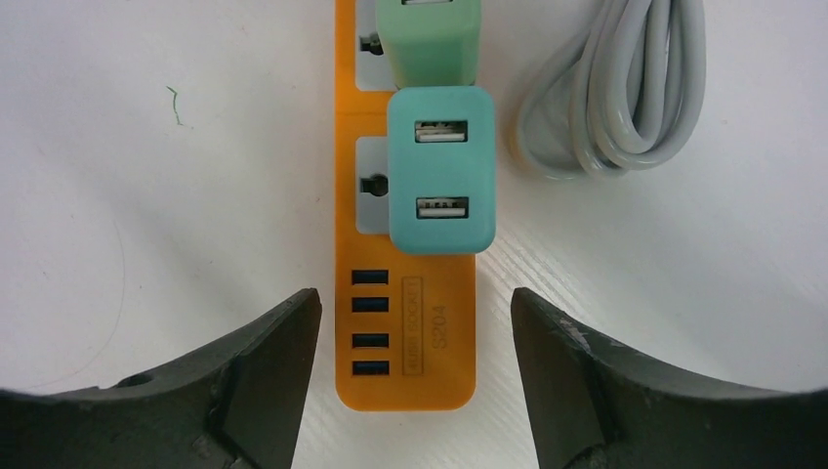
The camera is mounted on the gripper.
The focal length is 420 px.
Sweeping your gaze up the frame from its lower edge, which would you notice first, the teal plug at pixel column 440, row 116 or the socket strip?
A) the teal plug B) the socket strip
B
To make 'the teal plug is ___ the camera than the socket strip' true, which would you put in the blank, farther from or closer to?
A) closer to B) farther from
A
Is the claim 'the teal plug is nearer the camera than the socket strip' false?
A) no B) yes
A
